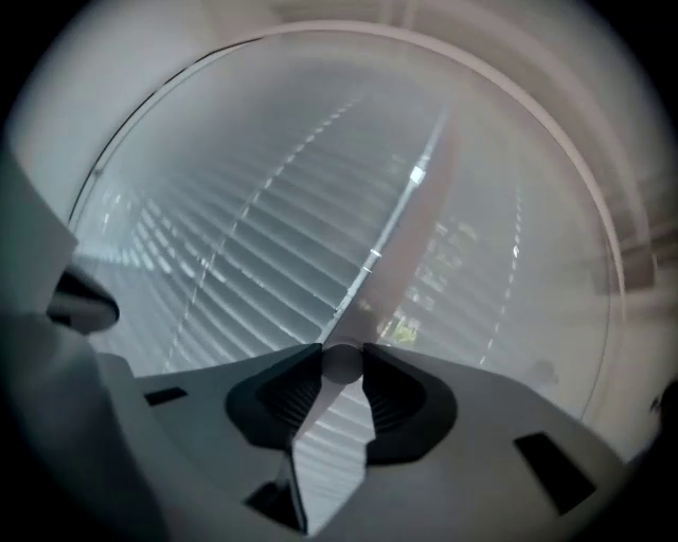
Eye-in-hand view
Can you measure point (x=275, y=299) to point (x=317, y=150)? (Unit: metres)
About 0.192 m, straight-line.
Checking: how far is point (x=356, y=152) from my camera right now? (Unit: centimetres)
It's 18.2 cm away.
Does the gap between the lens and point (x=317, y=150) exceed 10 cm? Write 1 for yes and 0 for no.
1
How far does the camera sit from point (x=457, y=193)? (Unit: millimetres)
It's 171 mm away.
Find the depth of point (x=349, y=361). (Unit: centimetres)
Around 10.4 cm.
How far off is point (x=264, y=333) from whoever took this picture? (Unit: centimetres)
About 14.9 cm from the camera.
